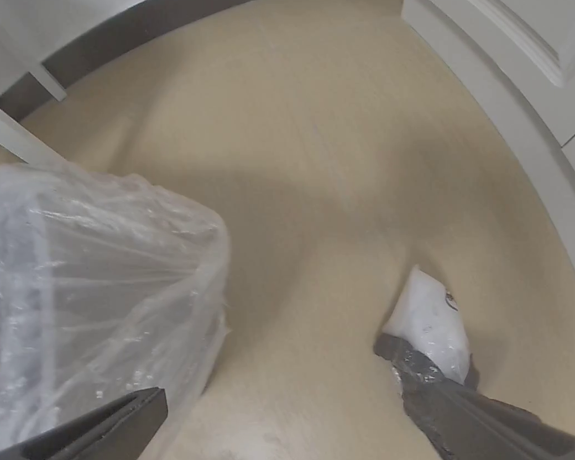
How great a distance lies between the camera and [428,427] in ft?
0.644

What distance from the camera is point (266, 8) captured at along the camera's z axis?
1.738 ft

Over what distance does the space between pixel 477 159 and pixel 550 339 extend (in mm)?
260

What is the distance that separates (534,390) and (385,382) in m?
0.198

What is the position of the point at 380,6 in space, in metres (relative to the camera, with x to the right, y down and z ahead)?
(0.189, -0.464, 0.491)

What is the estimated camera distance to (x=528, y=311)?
27.8 cm

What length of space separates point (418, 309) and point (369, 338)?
0.088 m

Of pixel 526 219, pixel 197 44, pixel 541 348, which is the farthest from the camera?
pixel 197 44

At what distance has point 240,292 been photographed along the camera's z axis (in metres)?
0.335

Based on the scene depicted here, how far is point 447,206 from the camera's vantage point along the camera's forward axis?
337mm

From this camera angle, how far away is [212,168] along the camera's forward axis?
40.0 centimetres

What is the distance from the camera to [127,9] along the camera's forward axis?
464 millimetres

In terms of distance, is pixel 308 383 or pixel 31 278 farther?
pixel 308 383

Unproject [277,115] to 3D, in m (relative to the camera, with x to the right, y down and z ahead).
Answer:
(-0.015, -0.173, 0.418)

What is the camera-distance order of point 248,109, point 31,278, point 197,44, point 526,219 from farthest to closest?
point 197,44 > point 248,109 > point 526,219 > point 31,278

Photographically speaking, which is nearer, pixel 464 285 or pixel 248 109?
pixel 464 285

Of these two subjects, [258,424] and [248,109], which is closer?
[258,424]

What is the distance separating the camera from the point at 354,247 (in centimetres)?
33.5

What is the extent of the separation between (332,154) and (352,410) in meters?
0.319

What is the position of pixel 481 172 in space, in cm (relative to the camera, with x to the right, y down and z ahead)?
(26.8, -8.3, 34.6)

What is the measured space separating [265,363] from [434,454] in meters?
0.224

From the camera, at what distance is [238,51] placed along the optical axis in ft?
1.595

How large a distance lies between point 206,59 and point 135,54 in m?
0.205
